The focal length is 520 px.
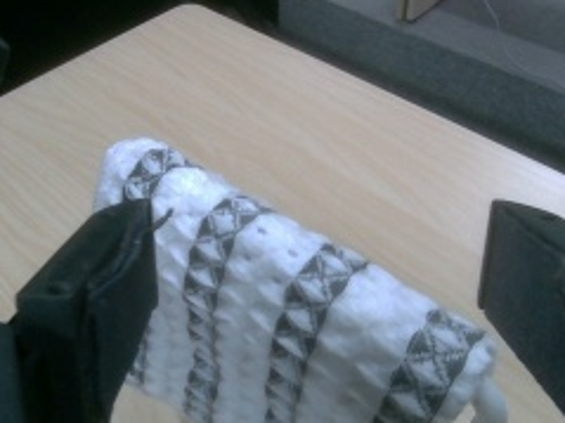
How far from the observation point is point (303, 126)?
479mm

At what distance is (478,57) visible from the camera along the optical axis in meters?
1.586

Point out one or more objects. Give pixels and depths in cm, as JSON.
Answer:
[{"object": "towel", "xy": [291, 327], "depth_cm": 14.9}]

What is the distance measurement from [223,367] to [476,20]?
1.818 metres

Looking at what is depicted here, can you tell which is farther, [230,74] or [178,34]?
[178,34]

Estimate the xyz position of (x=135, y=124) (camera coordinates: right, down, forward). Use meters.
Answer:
(-0.141, -0.085, 0.490)

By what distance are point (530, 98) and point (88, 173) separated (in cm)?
135.5

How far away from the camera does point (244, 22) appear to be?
152.2 centimetres

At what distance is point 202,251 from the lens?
16.0 centimetres

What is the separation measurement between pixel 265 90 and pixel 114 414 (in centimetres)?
33.0

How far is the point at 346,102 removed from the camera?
0.500 m

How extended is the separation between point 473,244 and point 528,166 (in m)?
0.103

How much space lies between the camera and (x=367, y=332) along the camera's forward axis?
133 millimetres

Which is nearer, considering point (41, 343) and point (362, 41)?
point (41, 343)

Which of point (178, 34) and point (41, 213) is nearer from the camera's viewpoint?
point (41, 213)

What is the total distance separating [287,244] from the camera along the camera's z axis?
15.0 cm

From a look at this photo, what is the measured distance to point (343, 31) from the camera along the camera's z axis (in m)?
1.718

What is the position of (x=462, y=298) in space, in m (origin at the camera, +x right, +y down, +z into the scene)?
(0.123, 0.060, 0.357)
